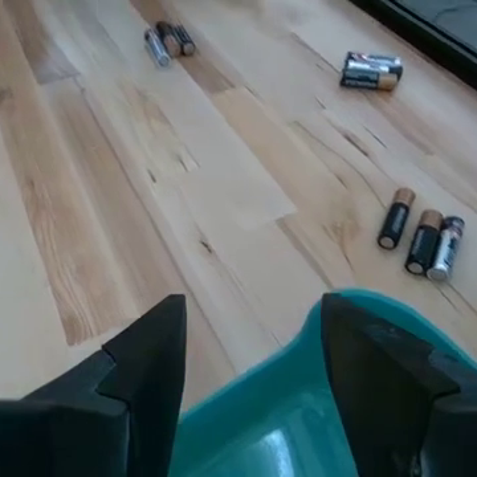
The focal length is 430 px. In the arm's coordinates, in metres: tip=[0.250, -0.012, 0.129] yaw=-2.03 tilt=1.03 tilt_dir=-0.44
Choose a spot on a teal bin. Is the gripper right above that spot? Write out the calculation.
Teal bin: at (264, 431)
Spot straight below the gripper: (242, 441)
Offset right in the picture ~ 0.012 m
Offset up in the picture ~ 0.006 m
Picture right, in the arm's axes = (cos(yaw), sin(yaw)) = (cos(-2.03), sin(-2.03)) = (-0.443, -0.896)
Picture up, in the arm's axes = (-sin(yaw), cos(yaw)) = (0.896, -0.443)
Move = offset right * picture right + offset up * picture up = 0.012 * (-0.443, -0.896) + 0.006 * (0.896, -0.443) = (0.000, -0.013) m
New position = tip + move = (0.250, -0.012) + (0.000, -0.013) = (0.250, -0.025) m
Length of the move = sqrt(0.000**2 + (-0.013)**2) = 0.013 m
Lined up (within 0.02 m)? 0.013 < 0.02, so yes
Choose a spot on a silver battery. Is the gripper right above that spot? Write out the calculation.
Silver battery: at (160, 57)
Spot straight below the gripper: (242, 441)
Offset right in the picture ~ -0.063 m
Offset up in the picture ~ 0.333 m
Picture right, in the arm's axes = (cos(yaw), sin(yaw)) = (cos(-2.03), sin(-2.03)) = (-0.443, -0.896)
Picture up, in the arm's axes = (-sin(yaw), cos(yaw)) = (0.896, -0.443)
Move = offset right * picture right + offset up * picture up = -0.063 * (-0.443, -0.896) + 0.333 * (0.896, -0.443) = (0.326, -0.091) m
New position = tip + move = (0.250, -0.012) + (0.326, -0.091) = (0.576, -0.103) m
Length of the move = sqrt(0.326**2 + (-0.091)**2) = 0.338 m
Lined up (within 0.02 m)? 0.338 >= 0.02, so no
